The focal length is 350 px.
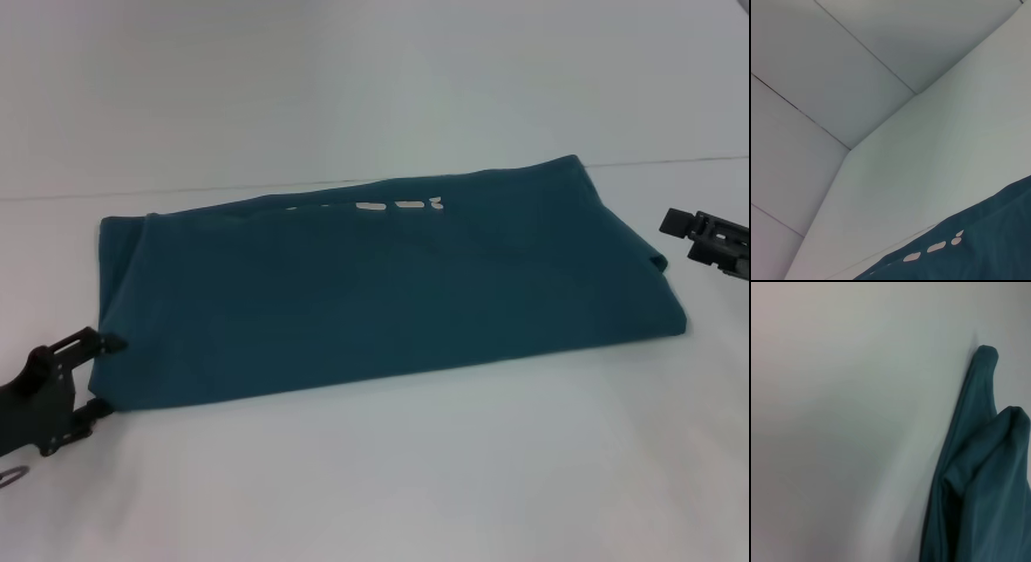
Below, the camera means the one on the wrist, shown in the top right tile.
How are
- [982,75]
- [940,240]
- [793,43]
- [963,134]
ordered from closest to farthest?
[940,240]
[963,134]
[982,75]
[793,43]

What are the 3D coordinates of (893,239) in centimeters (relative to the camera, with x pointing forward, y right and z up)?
(59.7, 0.5, -16.8)

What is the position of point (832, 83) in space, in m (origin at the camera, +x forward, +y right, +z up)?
(1.079, -0.177, 0.171)

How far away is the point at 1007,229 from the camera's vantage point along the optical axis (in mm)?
383

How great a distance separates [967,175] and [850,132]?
0.72m

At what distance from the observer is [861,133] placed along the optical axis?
1.20 m

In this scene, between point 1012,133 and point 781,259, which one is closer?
point 1012,133

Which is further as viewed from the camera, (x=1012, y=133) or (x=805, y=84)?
(x=805, y=84)

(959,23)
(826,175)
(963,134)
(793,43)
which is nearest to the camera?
(963,134)

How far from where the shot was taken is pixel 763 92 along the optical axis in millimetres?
1148

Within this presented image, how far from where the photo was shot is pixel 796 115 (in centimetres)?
118.9

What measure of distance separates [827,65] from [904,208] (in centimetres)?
56.4

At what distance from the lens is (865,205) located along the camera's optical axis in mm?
808

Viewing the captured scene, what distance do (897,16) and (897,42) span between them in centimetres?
7.1

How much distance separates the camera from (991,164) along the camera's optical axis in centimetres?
50.6

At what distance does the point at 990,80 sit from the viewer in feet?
2.31

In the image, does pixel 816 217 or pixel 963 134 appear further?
pixel 816 217

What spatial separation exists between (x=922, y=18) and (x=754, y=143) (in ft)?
1.96

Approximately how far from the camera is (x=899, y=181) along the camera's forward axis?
2.429 feet

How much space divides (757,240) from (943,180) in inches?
23.59

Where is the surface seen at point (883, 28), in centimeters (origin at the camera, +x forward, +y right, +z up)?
(92.7, -1.9, 29.0)

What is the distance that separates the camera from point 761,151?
3.488 ft

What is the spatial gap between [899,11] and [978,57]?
0.23 meters
